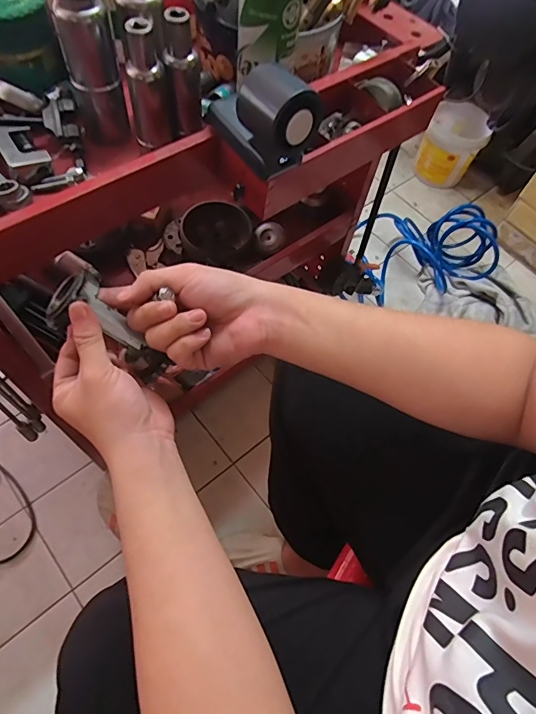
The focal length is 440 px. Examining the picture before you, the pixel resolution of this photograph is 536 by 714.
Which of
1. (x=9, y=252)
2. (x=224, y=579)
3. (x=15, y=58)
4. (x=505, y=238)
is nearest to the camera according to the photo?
(x=224, y=579)

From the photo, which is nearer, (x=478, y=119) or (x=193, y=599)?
(x=193, y=599)

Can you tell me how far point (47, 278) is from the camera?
819mm

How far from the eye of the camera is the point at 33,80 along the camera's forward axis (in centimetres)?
54.0

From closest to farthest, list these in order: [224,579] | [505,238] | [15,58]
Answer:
[224,579] < [15,58] < [505,238]

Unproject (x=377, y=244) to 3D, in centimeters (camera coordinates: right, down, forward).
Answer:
(35.0, -36.0, 141.7)

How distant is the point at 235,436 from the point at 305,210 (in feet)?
1.734

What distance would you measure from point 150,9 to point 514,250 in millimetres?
1370

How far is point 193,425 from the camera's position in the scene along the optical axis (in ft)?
3.504

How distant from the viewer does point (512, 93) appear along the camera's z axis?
140.7cm

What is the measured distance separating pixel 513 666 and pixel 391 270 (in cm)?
126.7

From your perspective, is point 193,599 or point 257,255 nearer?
point 193,599

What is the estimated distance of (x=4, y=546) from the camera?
0.916 metres

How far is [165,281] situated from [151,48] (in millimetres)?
250

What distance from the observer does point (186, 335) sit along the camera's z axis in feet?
1.175

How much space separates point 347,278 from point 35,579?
88.7cm

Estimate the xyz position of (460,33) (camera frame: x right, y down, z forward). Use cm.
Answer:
(61.8, -103.6, 142.1)

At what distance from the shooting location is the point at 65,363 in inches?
15.07

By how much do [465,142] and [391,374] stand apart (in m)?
1.409

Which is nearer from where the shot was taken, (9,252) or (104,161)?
(104,161)

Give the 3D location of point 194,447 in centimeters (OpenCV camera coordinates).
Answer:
(-17.5, 21.5, 105.0)

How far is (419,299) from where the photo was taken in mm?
1348

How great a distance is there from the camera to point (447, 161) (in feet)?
4.969
